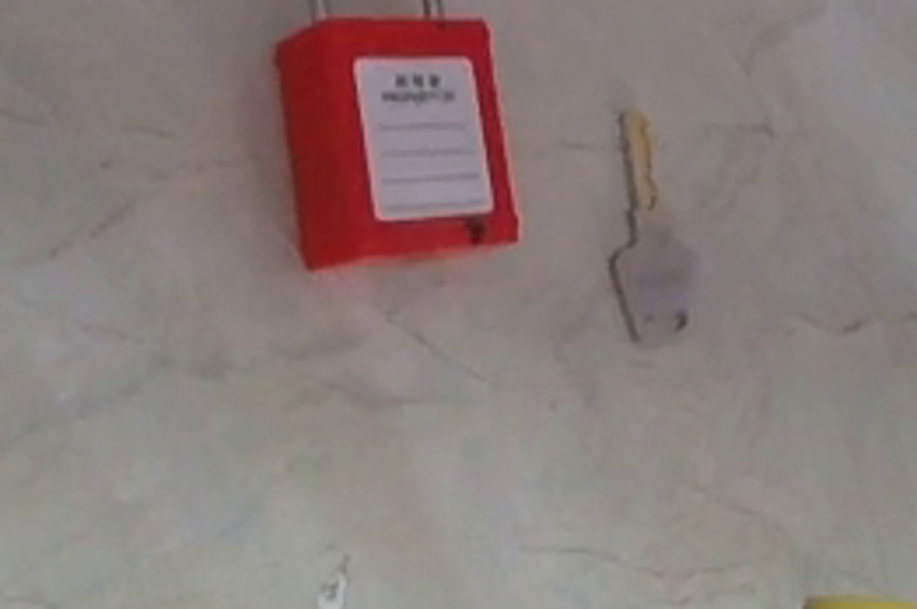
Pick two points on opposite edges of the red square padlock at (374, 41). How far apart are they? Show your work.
Real size ≈ 4.0 cm
Edges: (278, 54), (483, 28)
Apparent size = √((483 - 278)² + (54 - 28)²) = 207 px
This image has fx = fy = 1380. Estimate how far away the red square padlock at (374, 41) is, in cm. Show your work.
Depth = focal length × real size / apparent size = 1380 × 4.0 / 207 = 26.7 cm
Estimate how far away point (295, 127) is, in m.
0.26
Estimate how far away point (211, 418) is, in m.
0.25
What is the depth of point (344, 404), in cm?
26.2
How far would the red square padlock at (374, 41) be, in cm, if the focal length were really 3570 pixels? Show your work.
Depth = focal length × real size / apparent size = 3570 × 4.0 / 207 = 69.0 cm
